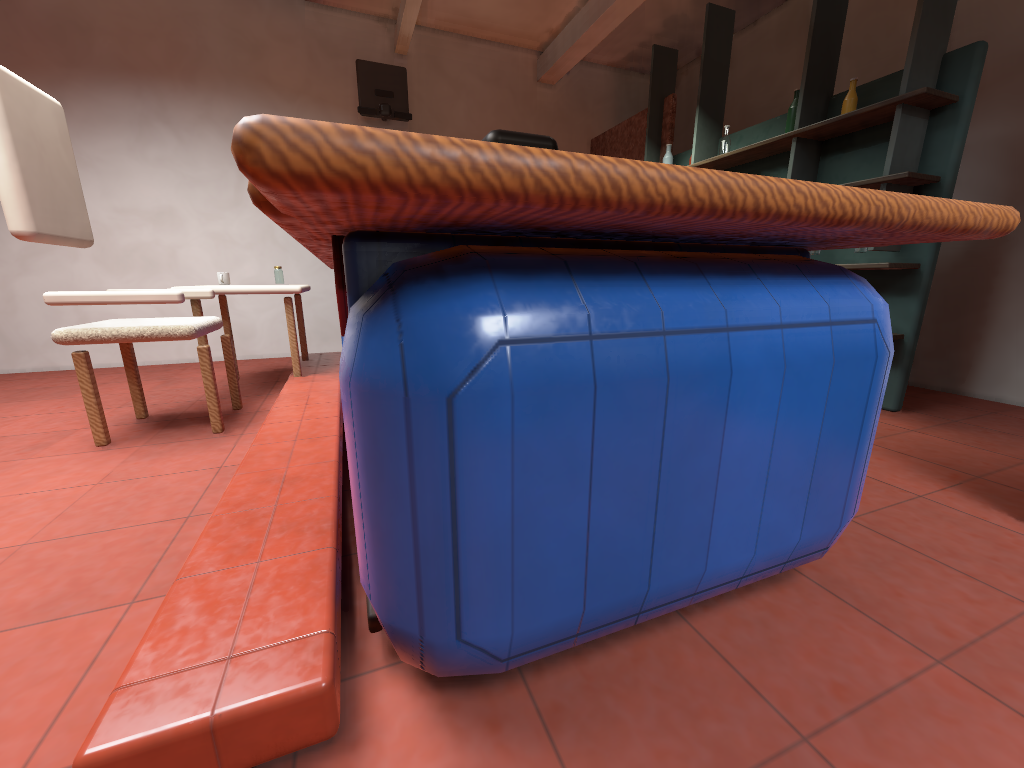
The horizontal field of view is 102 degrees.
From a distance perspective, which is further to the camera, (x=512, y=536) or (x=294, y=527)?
(x=294, y=527)

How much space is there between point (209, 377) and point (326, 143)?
7.198 ft

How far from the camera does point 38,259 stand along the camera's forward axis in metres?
3.515

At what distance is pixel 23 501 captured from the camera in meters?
1.526

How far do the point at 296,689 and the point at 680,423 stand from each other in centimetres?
78.8

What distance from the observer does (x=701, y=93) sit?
3325 millimetres

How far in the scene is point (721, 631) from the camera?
961mm

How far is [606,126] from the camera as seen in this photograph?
5.082m

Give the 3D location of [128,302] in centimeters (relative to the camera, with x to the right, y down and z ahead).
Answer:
(-175.6, -37.3, 190.0)

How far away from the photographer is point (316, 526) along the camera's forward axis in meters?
1.145

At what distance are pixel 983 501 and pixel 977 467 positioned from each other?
40.4 centimetres

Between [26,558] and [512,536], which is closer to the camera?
[512,536]

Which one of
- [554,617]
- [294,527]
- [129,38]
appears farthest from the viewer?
[129,38]

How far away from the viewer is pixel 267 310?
4.212m

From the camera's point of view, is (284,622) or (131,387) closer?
(284,622)

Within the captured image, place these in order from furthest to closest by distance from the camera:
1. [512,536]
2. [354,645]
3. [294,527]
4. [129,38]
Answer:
1. [129,38]
2. [294,527]
3. [354,645]
4. [512,536]

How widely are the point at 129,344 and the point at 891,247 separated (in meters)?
4.362

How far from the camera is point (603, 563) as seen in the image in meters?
0.731

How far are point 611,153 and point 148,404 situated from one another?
487.2 centimetres

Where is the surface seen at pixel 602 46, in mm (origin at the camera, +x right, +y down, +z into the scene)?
(984, -3670, 4512)

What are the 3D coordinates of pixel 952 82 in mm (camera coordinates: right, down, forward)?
(2291, -1568, 2158)

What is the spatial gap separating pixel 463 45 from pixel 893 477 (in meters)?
5.135

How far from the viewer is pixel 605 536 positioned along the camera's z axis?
2.356 ft
